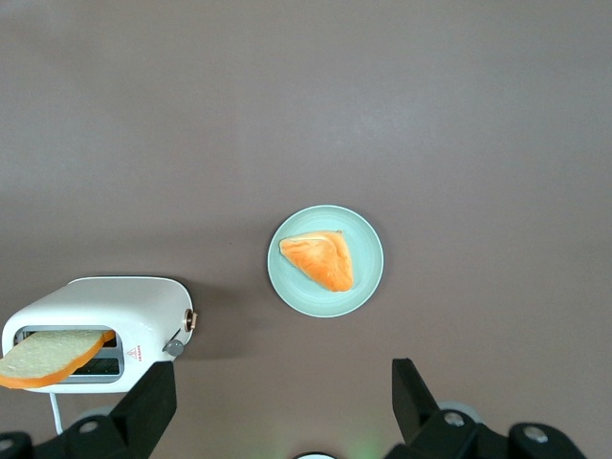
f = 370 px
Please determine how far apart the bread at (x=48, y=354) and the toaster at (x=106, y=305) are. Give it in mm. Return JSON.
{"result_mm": 89}
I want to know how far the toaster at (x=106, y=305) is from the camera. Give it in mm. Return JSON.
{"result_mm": 527}
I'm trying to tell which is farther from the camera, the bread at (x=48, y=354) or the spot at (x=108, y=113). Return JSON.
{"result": "spot at (x=108, y=113)"}
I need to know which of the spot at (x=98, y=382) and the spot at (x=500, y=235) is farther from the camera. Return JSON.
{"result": "spot at (x=500, y=235)"}
